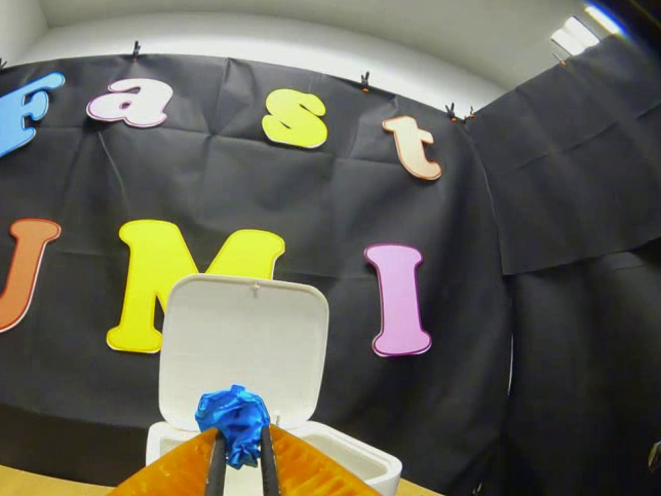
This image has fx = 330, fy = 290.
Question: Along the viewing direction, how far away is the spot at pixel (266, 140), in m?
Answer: 0.759

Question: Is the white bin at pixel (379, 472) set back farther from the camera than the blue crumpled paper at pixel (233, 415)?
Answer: yes

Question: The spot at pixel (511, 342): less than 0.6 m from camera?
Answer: no

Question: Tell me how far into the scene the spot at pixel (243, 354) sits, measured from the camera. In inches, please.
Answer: 12.4

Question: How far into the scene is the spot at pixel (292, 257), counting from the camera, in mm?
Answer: 675

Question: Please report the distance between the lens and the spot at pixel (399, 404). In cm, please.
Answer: 66.9

